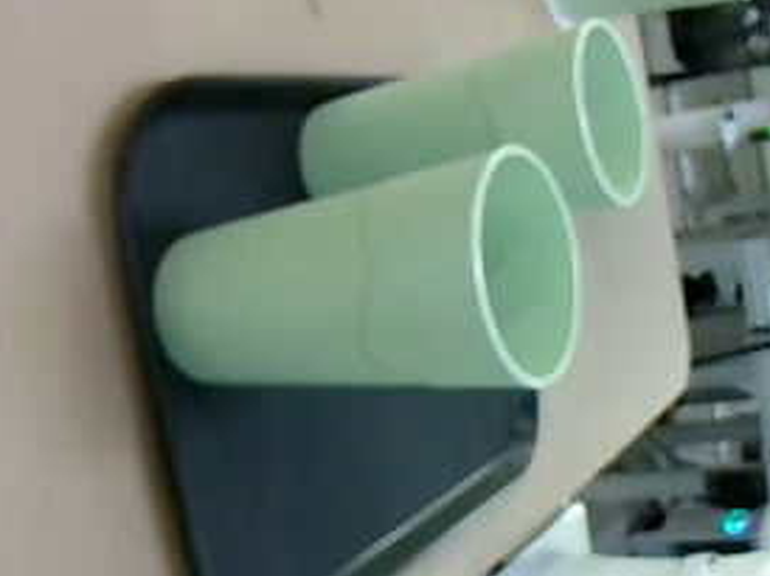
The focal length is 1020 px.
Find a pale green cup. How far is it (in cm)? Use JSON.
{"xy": [436, 276], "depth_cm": 33.1}
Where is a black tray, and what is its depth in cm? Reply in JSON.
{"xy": [310, 493], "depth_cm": 49.0}
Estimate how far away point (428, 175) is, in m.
0.357
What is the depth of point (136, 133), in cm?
40.1
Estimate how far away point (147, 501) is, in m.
0.397
